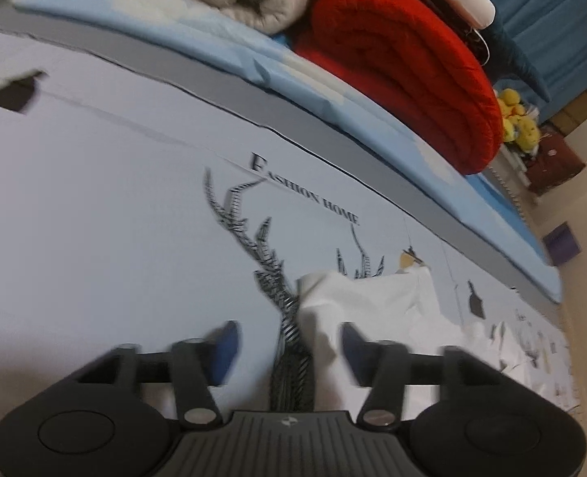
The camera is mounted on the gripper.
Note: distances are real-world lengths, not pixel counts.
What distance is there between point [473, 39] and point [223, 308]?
78.9 cm
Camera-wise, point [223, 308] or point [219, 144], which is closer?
point [223, 308]
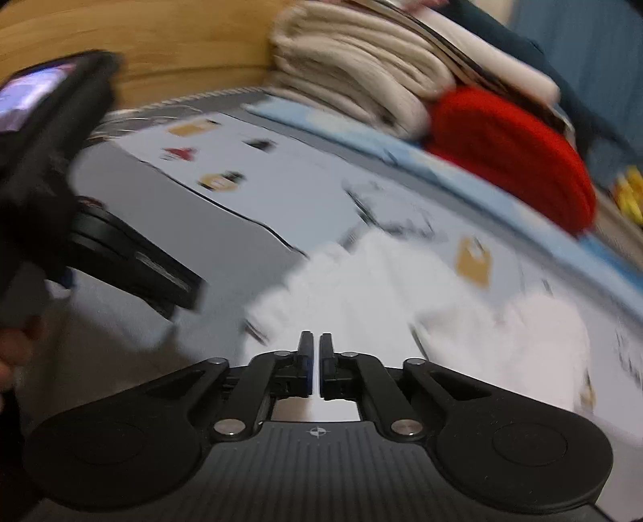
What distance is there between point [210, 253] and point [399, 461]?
30.0 cm
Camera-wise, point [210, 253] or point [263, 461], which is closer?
point [263, 461]
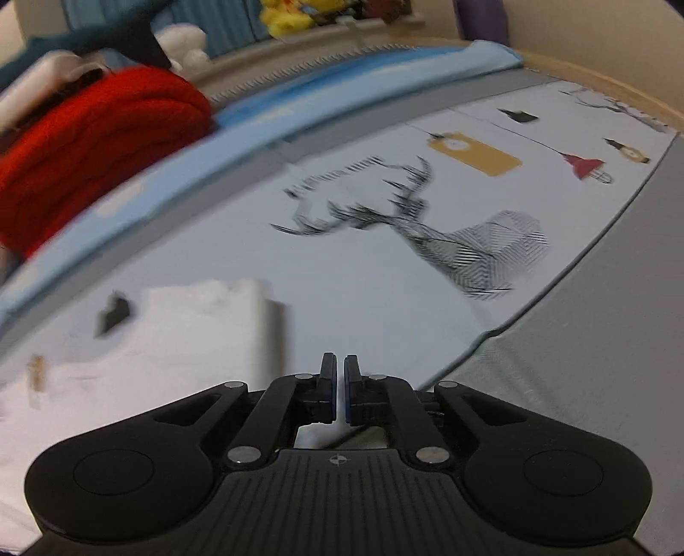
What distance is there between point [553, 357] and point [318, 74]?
95.5 cm
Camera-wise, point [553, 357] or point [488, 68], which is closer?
point [553, 357]
